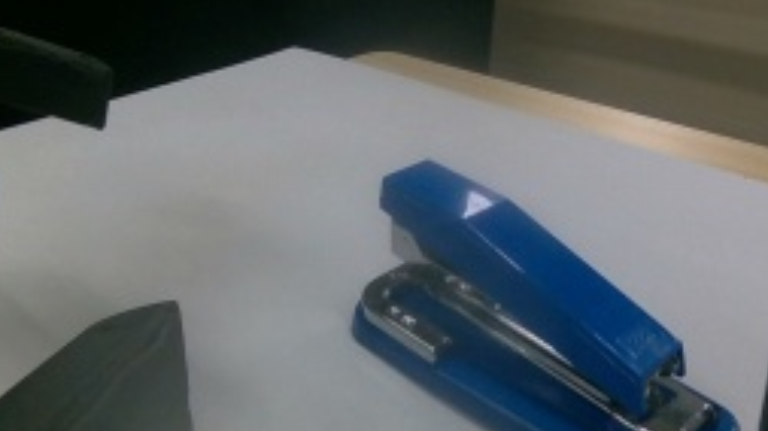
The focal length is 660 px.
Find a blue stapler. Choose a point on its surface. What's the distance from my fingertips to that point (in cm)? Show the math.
Where the fingertips would meet: pixel (466, 338), depth ≈ 11.2 cm
Blue stapler: pixel (493, 317), depth ≈ 21.5 cm
Ahead = object depth - fingertip depth = 21.5 - 11.2 = 10.3 cm
Right of the fingertips ≈ 1.7 cm
Down from the fingertips ≈ 0.1 cm
Total distance = √(ahead² + right² + down²) = √(10.3² + 1.7² + 0.1²) = 10.4 cm
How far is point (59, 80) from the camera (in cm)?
22.5
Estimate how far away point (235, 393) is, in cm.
22.6
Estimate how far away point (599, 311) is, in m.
0.19
